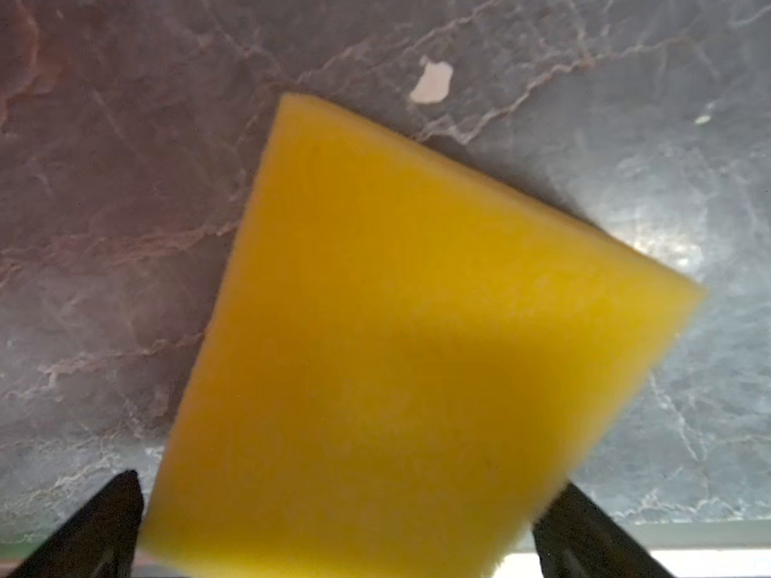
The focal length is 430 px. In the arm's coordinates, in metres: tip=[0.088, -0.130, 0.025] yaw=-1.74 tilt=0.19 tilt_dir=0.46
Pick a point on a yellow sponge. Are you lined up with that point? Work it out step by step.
Yellow sponge: at (390, 365)
Going straight down, the gripper lands at: (341, 426)
Error right in the picture: about 0.011 m
Error up in the picture: about 0.038 m
Picture right, in the arm's axes = (cos(yaw), sin(yaw)) = (cos(-1.74), sin(-1.74)) = (-0.168, -0.986)
Picture up, in the arm's axes = (-sin(yaw), cos(yaw)) = (0.986, -0.168)
Move = error right * picture right + error up * picture up = 0.011 * (-0.168, -0.986) + 0.038 * (0.986, -0.168) = (0.036, -0.017) m
Target = tip + move = (0.088, -0.130) + (0.036, -0.017) = (0.124, -0.147) m
Distance to move = sqrt(0.036^2 + (-0.017)^2) = 0.040 m
Lined up (within 0.02 m)? 0.040 >= 0.02, so no
